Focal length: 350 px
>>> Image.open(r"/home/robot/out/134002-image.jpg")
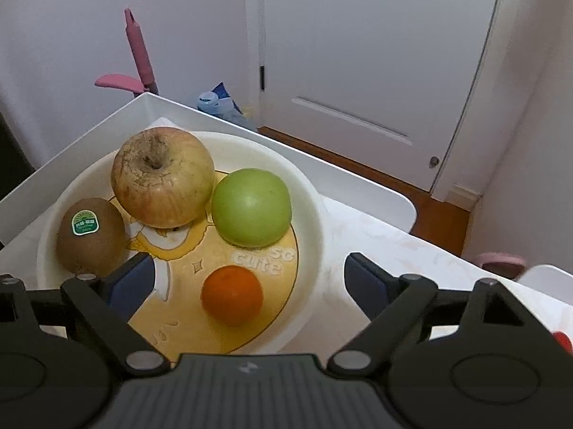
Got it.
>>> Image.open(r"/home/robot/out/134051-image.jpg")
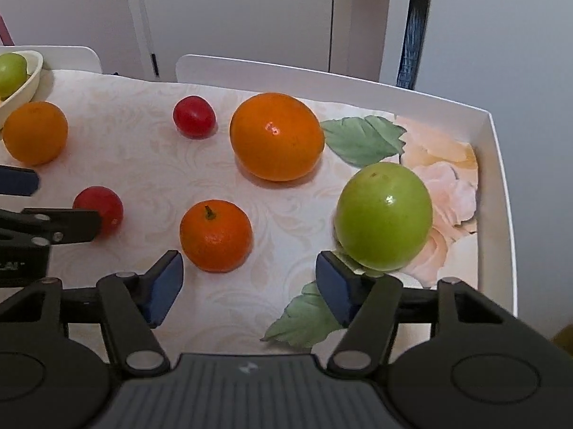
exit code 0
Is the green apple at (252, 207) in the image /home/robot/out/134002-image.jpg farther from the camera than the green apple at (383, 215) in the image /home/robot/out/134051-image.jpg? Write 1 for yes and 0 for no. 1
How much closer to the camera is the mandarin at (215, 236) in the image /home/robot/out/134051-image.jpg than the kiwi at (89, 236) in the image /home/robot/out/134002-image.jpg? 3.8cm
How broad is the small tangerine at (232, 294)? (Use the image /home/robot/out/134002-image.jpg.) Approximately 3.5cm
